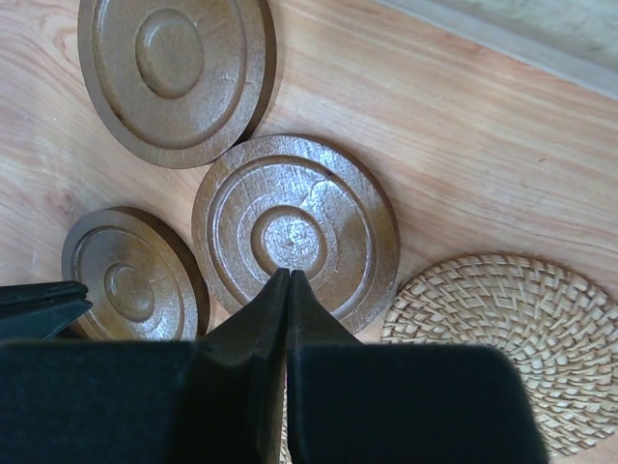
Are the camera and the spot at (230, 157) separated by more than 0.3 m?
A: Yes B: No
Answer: B
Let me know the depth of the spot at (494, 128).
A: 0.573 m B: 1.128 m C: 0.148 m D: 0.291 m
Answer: C
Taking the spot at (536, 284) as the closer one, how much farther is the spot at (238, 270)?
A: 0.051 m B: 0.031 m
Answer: A
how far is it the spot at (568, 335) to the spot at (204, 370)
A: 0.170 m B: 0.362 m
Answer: A
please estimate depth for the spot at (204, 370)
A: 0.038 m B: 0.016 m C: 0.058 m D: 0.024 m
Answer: A
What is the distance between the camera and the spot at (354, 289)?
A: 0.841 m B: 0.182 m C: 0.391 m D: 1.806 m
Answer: B
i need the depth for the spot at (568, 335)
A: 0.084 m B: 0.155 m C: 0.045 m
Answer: B
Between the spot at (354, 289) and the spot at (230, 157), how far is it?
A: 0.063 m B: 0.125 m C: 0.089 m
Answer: C
